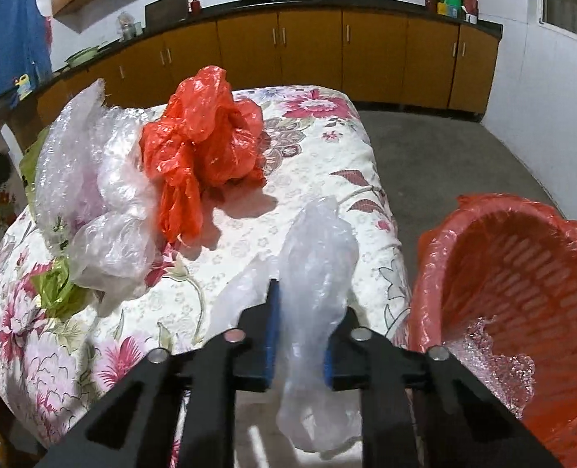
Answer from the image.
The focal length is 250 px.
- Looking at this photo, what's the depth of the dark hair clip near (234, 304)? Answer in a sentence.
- This photo doesn't show any dark hair clip.
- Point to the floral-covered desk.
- (299, 160)
